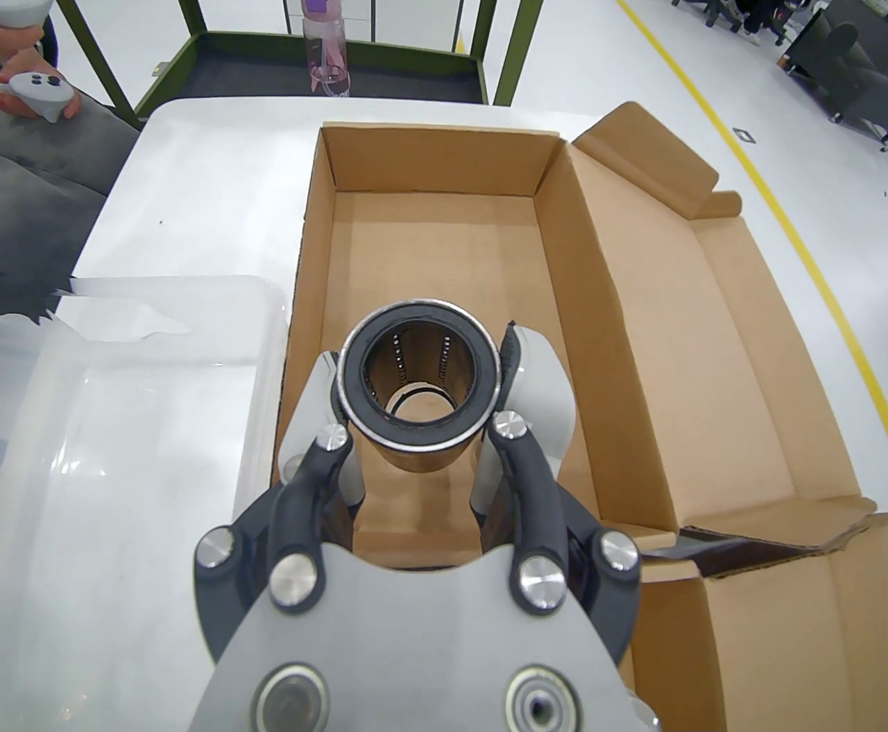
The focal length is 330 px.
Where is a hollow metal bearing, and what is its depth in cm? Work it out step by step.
Location: (421, 310)
Edges: (364, 434), (478, 321)
Size in pixels = √((478 - 364)² + (434 - 321)²) = 161 px
Real size ≈ 5.2 cm
Distance = focal length · real size / size in pixels = 330 · 5.2 / 161 = 10.7 cm
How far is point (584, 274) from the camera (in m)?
0.258
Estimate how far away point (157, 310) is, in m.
0.189
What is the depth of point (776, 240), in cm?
131.4
